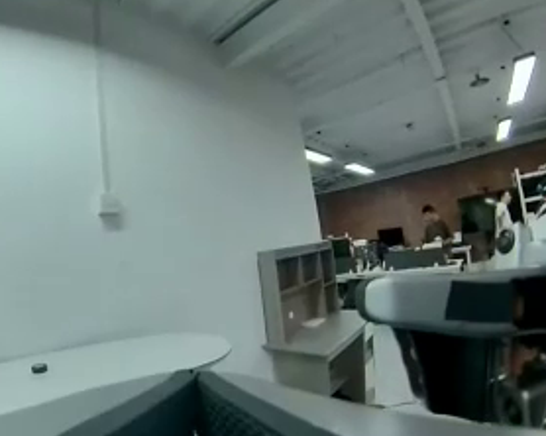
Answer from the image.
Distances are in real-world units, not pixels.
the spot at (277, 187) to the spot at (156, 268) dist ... 1.20 metres.
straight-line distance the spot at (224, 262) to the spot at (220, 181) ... 0.49 metres.
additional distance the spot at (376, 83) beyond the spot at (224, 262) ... 1.42 metres.
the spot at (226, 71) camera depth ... 2.03 metres.
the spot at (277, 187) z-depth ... 2.23 metres.
